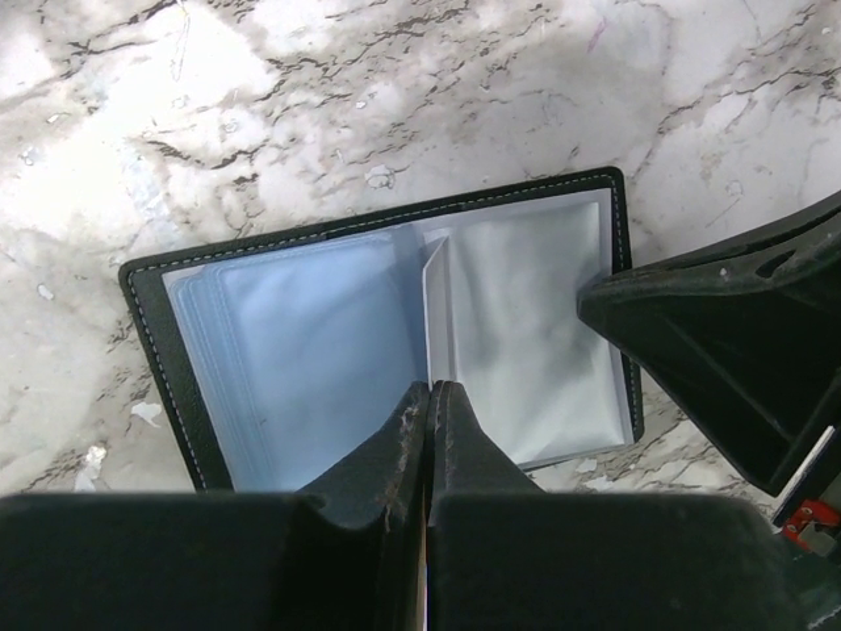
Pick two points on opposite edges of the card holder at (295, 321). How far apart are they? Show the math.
True span ≈ 13.6 cm
Edges: (163, 395), (575, 316)
Span in pixels = √((575 - 163)² + (395 - 316)²) = 420 px
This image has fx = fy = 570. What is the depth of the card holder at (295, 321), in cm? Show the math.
Depth = focal length × true span / span in pixels = 570 × 13.6 / 420 = 18.5 cm
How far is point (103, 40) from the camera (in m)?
0.146
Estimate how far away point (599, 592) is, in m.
0.031
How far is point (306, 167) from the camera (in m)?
0.167
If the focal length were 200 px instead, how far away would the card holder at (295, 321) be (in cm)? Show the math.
Depth = focal length × true span / span in pixels = 200 × 13.6 / 420 = 6.5 cm
